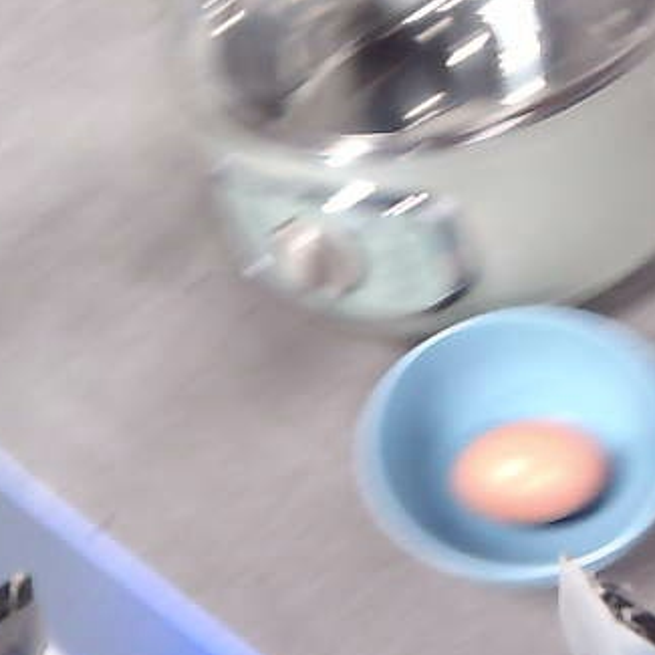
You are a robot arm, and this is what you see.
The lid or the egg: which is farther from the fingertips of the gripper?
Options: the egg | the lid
the lid
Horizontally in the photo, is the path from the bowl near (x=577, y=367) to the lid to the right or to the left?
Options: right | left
left
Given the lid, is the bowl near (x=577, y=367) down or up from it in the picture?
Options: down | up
down
